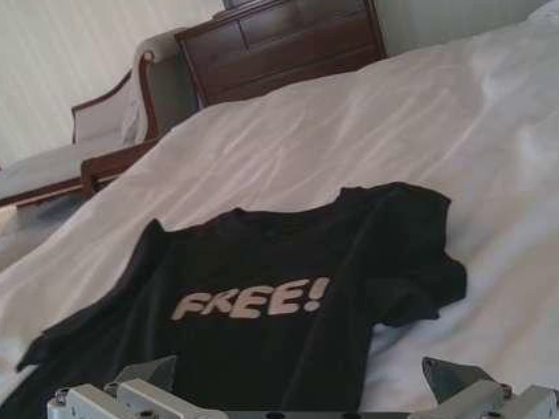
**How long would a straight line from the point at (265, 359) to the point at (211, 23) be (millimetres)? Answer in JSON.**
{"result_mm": 2923}

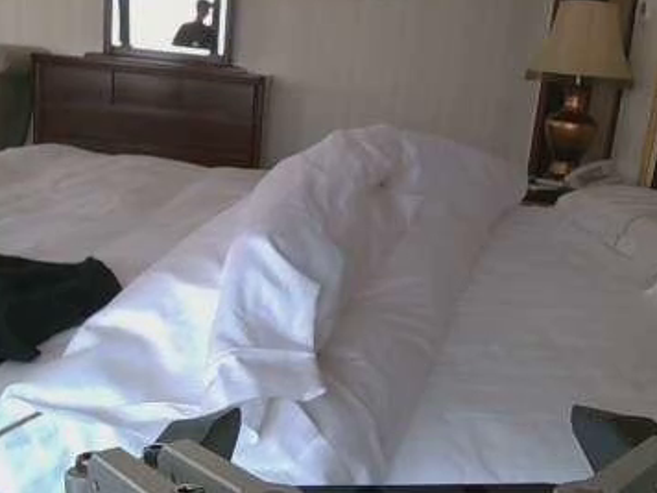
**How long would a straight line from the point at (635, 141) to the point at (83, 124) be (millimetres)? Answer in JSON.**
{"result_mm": 2624}

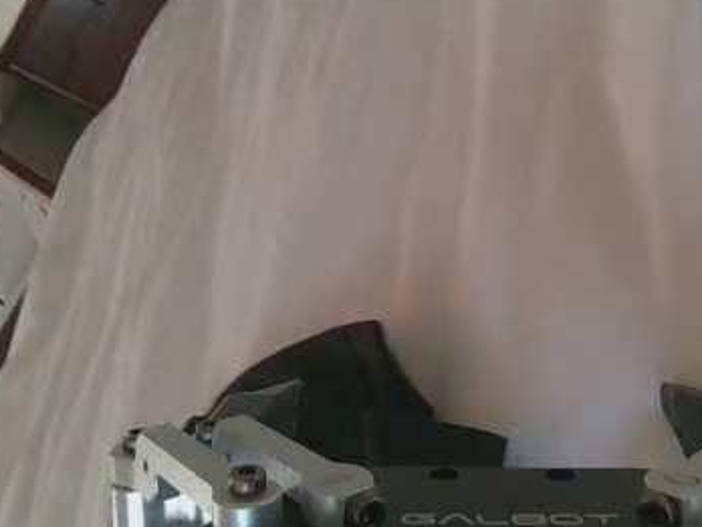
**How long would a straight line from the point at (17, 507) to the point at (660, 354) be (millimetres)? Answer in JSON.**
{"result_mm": 652}

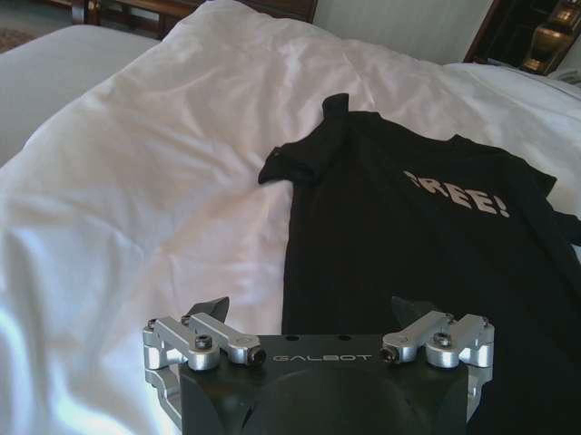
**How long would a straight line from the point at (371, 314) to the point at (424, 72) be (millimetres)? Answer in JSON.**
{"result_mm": 1160}

